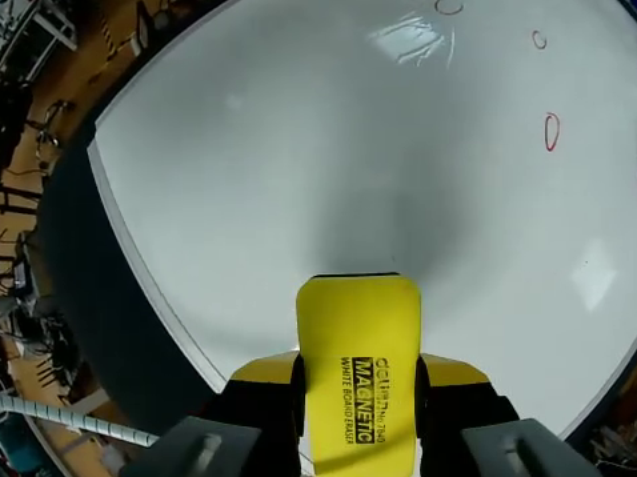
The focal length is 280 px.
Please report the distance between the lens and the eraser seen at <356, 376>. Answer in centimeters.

Approximately 9.0 cm

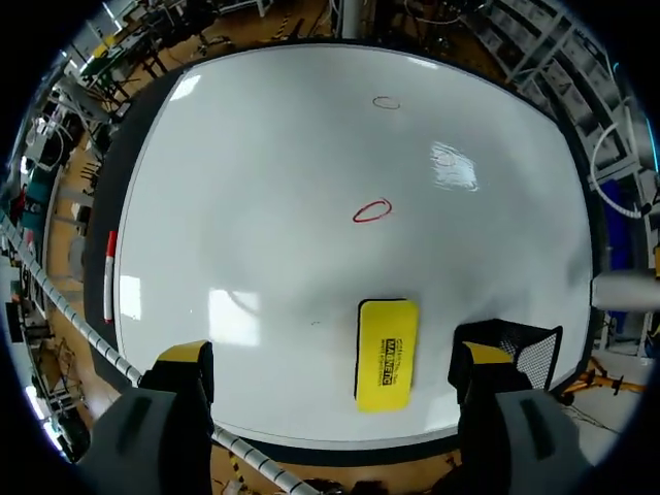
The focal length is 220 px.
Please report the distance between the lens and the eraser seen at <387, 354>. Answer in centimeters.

Approximately 16.8 cm

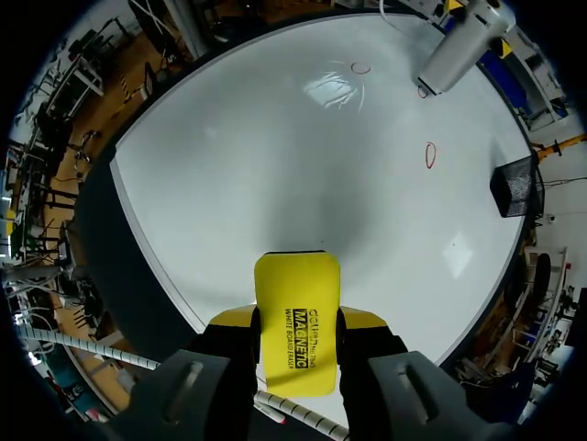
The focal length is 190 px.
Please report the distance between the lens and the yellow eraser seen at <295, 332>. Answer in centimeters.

Approximately 9.3 cm

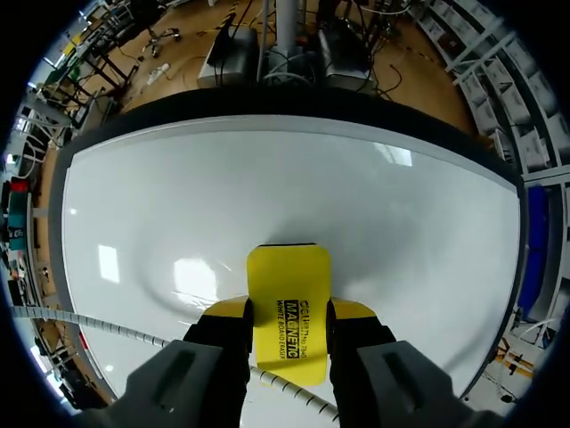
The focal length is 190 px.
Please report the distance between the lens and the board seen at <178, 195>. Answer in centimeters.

Approximately 14.3 cm

